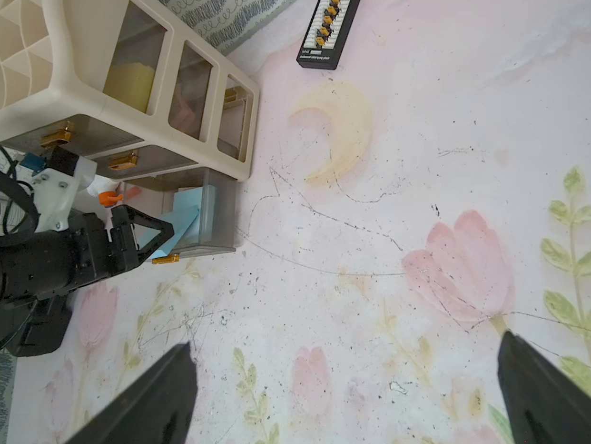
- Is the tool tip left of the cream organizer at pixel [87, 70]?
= No
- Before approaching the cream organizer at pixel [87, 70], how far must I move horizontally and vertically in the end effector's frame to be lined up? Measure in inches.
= left by 9.7; up by 1.4
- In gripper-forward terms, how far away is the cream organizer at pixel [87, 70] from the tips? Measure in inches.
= 9.8
